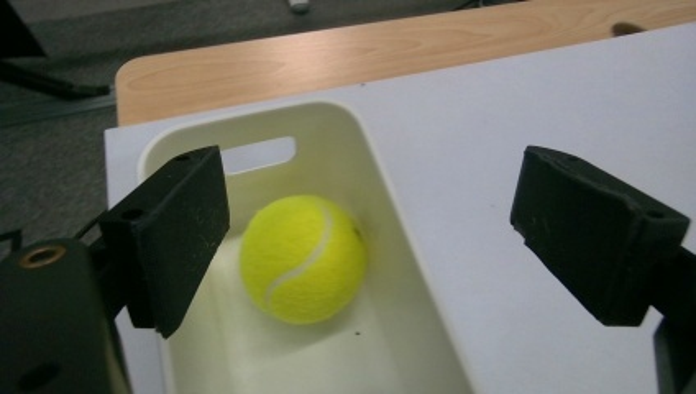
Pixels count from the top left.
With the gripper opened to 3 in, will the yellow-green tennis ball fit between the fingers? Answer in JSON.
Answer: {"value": true}
